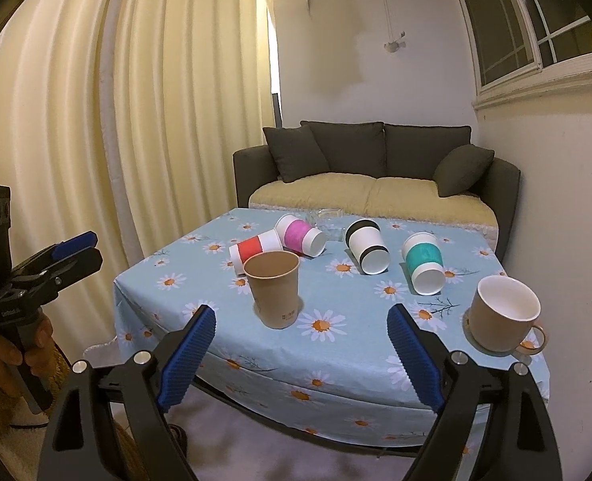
Locate a brown paper cup and estimate the distance from the camera (meters). (273,288), 0.28m
Identify the one closer to the camera: point (128,241) or the light blue daisy cloth at (342,362). The light blue daisy cloth at (342,362).
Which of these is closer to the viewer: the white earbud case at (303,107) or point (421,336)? Can't see any white earbud case.
